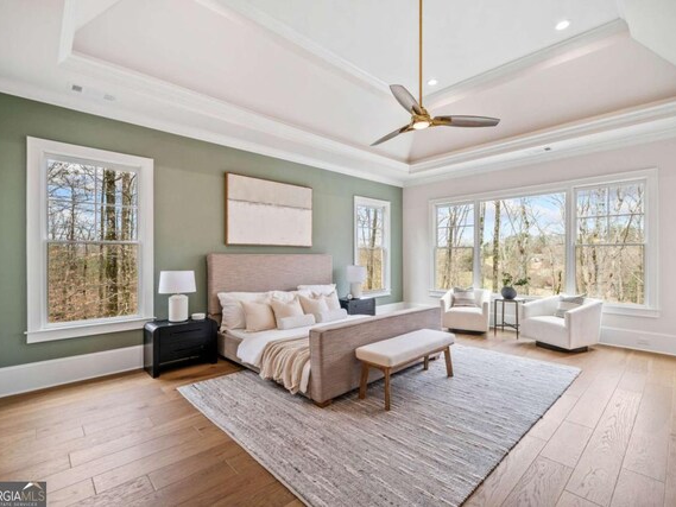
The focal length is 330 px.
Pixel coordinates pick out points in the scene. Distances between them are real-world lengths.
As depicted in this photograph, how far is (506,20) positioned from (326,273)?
13.6 ft

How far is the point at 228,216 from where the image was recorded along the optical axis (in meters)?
4.70

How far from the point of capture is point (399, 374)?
367 centimetres

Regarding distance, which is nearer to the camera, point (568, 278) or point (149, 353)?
point (149, 353)

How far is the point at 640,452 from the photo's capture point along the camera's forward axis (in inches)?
85.4

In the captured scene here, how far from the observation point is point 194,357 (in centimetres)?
404

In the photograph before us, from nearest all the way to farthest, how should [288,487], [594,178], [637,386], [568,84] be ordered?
[288,487] < [637,386] < [568,84] < [594,178]

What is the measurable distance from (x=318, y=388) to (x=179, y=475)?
1.17 metres

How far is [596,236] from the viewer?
16.3ft

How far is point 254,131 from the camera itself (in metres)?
4.46

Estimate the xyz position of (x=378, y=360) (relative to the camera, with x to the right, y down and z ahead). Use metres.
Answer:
(0.36, 0.94, 2.92)

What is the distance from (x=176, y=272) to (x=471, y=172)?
5.33 metres

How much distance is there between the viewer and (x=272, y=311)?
4274mm

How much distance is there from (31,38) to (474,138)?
547 centimetres

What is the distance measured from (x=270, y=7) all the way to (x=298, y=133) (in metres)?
1.70

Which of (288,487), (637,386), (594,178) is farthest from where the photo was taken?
(594,178)

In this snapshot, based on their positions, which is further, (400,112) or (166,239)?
(400,112)

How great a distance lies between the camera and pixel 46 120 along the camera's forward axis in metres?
3.46

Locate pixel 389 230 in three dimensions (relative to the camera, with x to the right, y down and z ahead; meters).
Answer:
(1.11, -0.49, 7.12)

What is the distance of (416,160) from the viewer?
21.2 feet

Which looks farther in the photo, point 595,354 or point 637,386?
point 595,354

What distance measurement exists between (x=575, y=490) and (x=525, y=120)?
469 centimetres

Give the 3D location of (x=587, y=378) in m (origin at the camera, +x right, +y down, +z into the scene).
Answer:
(2.72, 1.36, 3.51)
